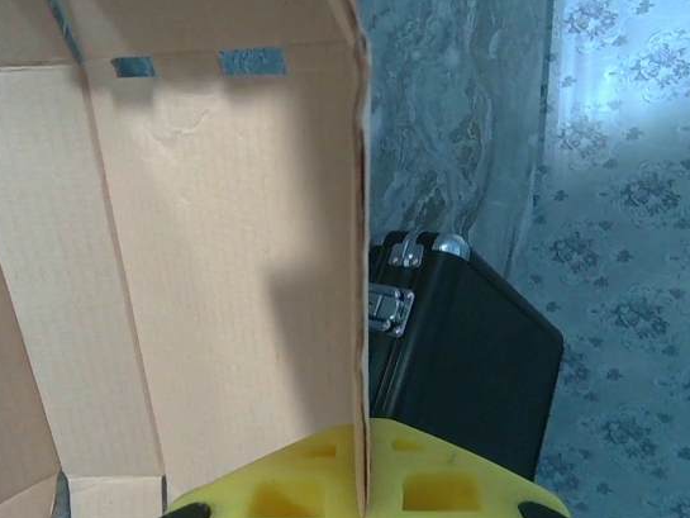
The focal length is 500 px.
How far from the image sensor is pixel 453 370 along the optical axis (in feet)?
0.898

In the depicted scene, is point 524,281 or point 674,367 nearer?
point 674,367

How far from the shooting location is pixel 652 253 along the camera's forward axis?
0.449 m

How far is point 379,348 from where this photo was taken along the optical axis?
0.864ft

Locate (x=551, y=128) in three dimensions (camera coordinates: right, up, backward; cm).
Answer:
(21.6, 13.6, -50.9)

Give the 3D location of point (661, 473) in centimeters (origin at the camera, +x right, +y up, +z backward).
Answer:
(29.5, -19.9, -44.7)

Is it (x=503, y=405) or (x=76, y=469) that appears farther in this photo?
(x=503, y=405)

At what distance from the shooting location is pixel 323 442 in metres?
0.083

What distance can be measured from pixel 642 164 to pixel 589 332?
6.69 inches

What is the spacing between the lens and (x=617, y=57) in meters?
0.466

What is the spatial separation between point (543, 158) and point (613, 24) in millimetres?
139

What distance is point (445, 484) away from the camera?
0.071 metres

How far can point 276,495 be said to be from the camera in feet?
0.234

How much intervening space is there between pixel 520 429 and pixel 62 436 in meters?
0.288

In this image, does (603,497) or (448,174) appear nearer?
(448,174)

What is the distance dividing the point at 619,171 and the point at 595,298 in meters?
0.125

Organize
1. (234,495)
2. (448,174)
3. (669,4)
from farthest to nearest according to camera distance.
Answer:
(669,4), (448,174), (234,495)

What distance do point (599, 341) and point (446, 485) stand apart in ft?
1.567

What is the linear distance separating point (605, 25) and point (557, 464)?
1.464ft

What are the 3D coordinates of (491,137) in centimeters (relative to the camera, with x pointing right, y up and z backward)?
(12.5, 10.4, -41.8)

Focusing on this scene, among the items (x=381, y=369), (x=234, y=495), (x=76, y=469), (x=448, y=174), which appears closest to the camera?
(x=234, y=495)

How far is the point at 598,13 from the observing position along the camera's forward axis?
47.7cm

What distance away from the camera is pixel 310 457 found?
7.7 cm
